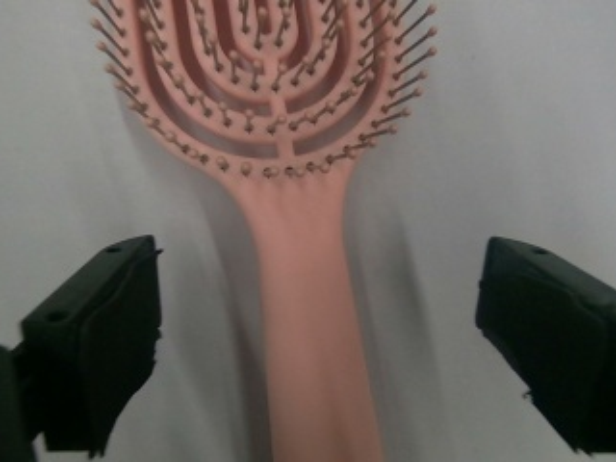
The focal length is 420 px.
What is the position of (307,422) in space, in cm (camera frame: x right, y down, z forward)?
(0.0, 4.0, 8.7)

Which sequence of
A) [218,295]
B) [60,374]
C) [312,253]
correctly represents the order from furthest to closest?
[218,295]
[312,253]
[60,374]

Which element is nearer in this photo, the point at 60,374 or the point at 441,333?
the point at 60,374

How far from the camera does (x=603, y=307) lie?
0.065 metres

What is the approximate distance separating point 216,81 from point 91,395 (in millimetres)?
70

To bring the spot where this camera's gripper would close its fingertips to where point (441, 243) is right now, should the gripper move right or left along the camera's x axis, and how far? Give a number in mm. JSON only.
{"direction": "right", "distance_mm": 37}

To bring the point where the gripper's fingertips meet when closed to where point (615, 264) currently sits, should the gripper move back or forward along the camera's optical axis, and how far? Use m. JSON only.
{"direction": "forward", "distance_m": 0.020}

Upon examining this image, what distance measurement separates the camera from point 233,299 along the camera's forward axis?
0.117 meters

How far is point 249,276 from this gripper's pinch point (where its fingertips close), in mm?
20

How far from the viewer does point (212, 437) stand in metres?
0.120

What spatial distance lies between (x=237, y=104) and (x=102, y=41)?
0.143ft

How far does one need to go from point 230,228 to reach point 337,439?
59mm

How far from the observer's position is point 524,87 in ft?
0.407

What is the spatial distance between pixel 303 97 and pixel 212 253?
0.049m

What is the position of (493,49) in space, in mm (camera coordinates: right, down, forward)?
(53, -52, 122)

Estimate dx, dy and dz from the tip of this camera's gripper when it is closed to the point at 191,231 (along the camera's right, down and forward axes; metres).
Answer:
(-0.034, -0.006, 0.002)

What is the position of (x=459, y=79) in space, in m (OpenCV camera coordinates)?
(0.043, -0.043, 0.121)

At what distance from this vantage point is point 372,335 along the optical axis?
0.407 feet

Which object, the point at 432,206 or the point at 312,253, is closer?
the point at 312,253

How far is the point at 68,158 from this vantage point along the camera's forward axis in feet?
0.355

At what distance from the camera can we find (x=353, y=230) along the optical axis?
0.120 m

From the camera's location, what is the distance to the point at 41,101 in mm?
106

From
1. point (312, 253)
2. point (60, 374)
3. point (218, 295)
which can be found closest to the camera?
point (60, 374)

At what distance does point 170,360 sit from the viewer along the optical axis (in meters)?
0.117

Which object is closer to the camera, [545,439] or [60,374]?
[60,374]

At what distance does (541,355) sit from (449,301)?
0.167 feet

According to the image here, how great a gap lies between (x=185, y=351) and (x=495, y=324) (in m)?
0.080
